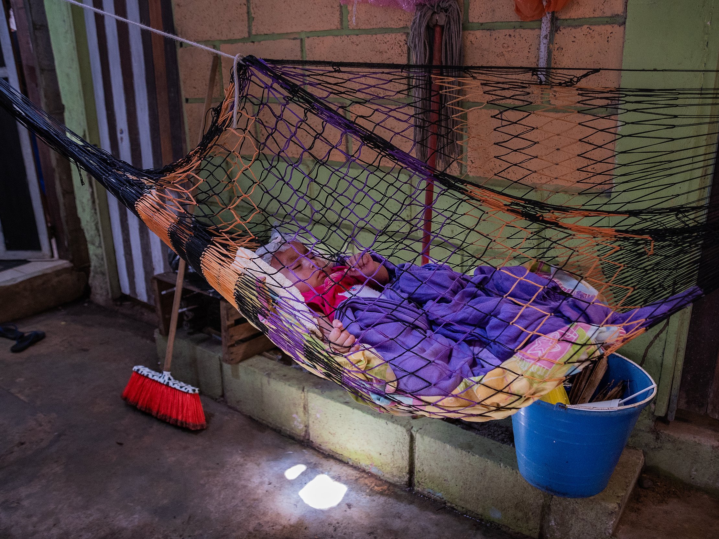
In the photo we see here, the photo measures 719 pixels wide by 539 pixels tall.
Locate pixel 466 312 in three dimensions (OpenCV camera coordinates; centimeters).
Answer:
(26, 10, 132)

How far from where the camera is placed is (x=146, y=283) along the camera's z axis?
10.0 feet

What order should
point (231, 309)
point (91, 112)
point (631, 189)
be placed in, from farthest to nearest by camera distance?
1. point (91, 112)
2. point (231, 309)
3. point (631, 189)

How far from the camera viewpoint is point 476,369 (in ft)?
3.84

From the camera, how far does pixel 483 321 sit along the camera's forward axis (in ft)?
4.29

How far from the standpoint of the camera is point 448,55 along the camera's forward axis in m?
1.65

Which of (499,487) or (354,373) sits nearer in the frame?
(354,373)

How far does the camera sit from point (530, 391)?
1.02 m

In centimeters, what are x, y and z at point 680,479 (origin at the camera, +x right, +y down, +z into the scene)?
(97, 64, 166)

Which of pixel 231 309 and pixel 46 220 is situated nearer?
pixel 231 309

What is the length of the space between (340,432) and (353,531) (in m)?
0.36

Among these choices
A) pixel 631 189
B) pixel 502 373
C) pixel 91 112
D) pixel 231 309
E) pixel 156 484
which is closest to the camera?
pixel 502 373

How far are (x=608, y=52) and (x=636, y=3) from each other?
128 millimetres

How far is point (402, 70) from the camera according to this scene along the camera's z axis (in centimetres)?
170

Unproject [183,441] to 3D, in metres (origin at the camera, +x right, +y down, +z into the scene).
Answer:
(-0.64, 0.63, 2.01)

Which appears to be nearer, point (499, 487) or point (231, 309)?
point (499, 487)

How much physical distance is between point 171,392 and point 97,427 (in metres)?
0.31

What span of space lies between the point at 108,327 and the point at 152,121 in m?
1.14

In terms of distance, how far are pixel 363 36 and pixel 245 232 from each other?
82 cm

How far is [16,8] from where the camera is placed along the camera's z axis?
2897 millimetres

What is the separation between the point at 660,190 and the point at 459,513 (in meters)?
1.08

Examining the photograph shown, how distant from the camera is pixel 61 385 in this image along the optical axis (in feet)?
7.83

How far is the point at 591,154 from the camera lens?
5.06 ft
